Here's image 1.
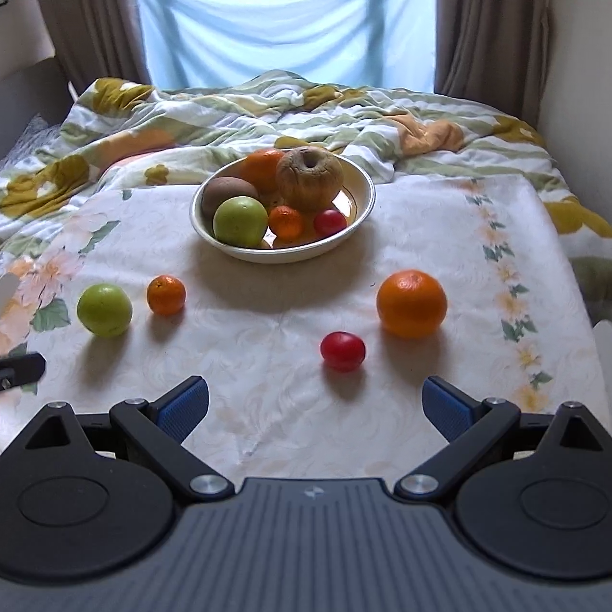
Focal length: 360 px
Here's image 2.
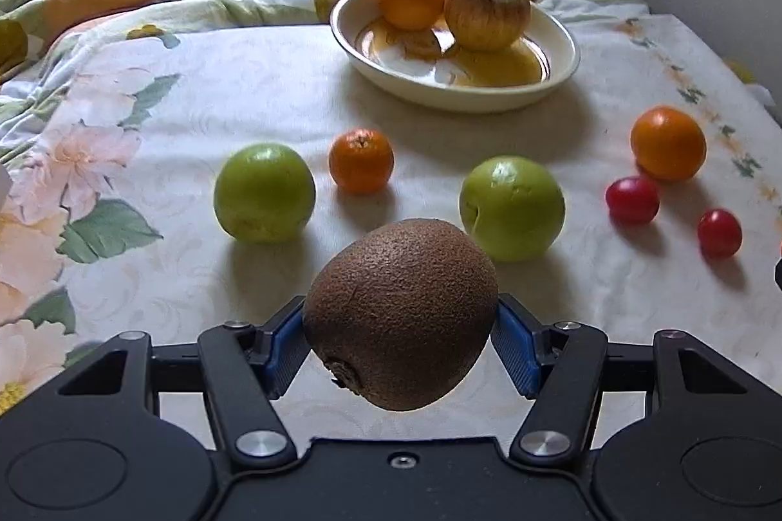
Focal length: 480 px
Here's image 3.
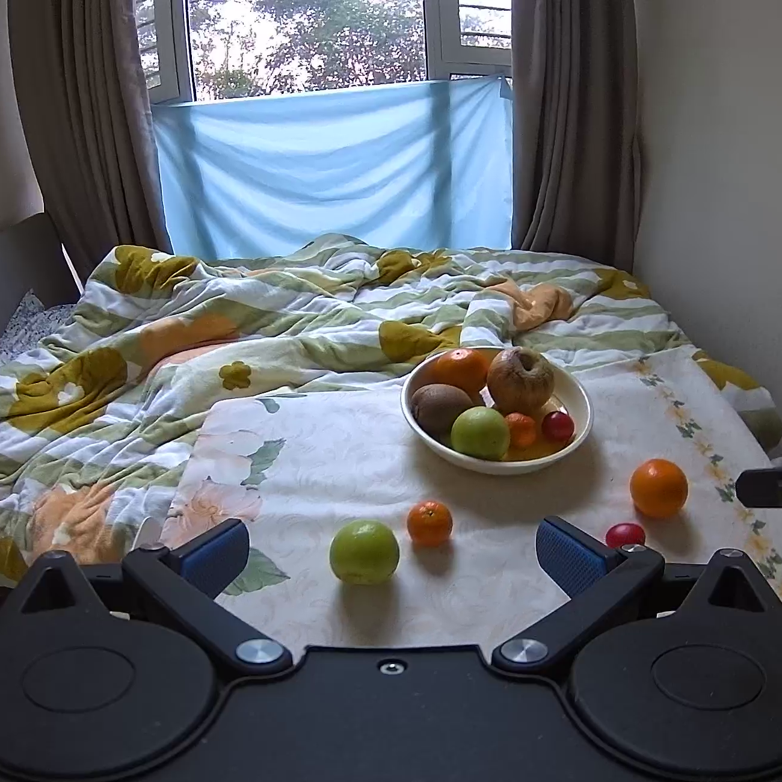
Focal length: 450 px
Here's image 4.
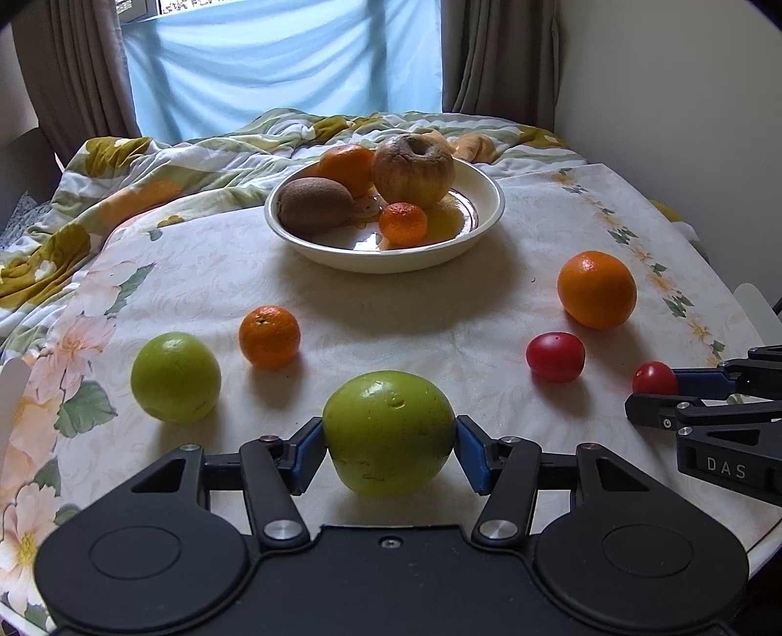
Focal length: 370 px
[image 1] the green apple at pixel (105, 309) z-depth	27.0 cm
